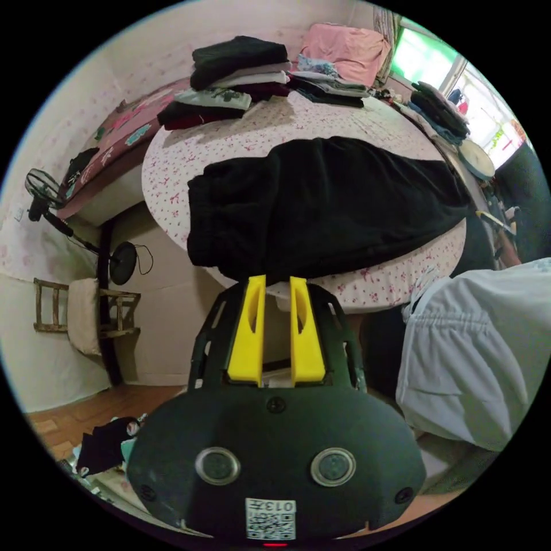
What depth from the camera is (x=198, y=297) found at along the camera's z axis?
1.102m

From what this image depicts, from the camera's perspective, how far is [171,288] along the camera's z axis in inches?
43.41

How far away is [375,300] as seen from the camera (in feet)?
0.942

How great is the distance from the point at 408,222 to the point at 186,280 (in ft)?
4.322

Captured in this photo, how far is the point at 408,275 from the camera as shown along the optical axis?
0.976ft

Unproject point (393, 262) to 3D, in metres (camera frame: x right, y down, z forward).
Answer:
(0.254, -0.038, 0.302)

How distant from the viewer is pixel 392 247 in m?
0.288

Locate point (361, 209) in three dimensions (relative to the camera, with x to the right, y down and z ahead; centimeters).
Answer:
(17.6, -14.7, 29.4)

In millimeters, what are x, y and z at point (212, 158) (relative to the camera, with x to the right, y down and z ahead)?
(-175, -319, 336)

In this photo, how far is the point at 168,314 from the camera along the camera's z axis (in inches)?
42.16

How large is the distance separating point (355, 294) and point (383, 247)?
0.376 feet

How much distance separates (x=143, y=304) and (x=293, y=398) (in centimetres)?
154.3

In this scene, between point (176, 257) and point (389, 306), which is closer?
point (389, 306)

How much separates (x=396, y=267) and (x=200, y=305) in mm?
1170

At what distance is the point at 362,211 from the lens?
0.963 feet

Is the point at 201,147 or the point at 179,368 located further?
the point at 179,368

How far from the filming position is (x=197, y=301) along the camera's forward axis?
43.15 inches

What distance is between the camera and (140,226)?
115.9 centimetres

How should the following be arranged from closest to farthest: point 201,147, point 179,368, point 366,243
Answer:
point 366,243
point 201,147
point 179,368

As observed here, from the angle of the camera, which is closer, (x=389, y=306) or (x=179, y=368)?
(x=389, y=306)

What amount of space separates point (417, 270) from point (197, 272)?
126.1 cm

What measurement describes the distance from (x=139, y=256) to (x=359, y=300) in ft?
5.426

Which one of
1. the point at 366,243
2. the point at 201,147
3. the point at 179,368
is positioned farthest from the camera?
the point at 179,368
